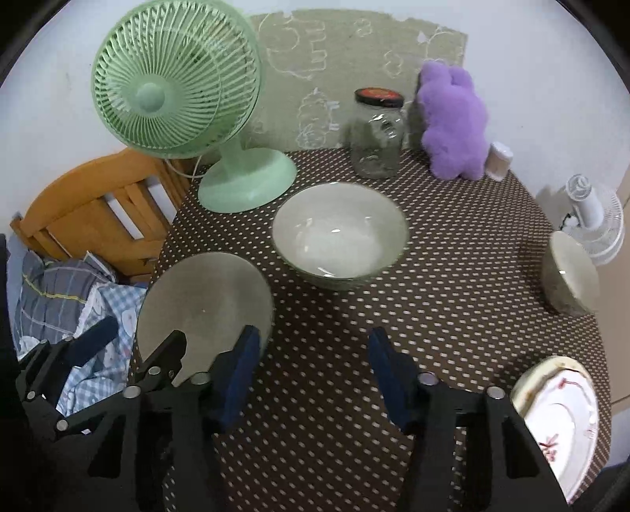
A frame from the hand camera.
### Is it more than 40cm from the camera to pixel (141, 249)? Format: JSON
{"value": true}

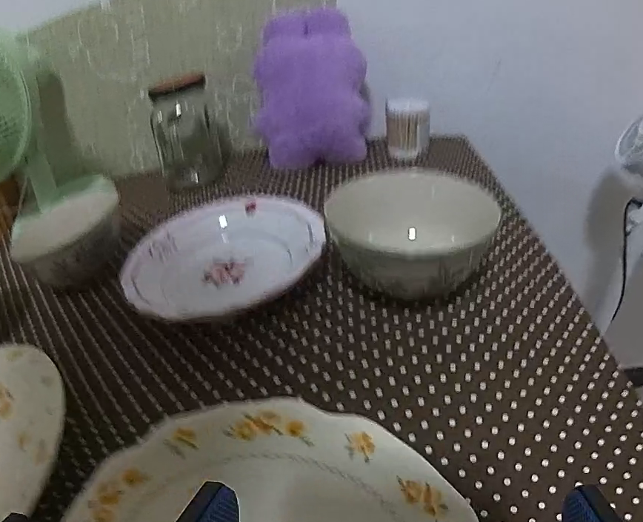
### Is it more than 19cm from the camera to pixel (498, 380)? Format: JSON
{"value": true}

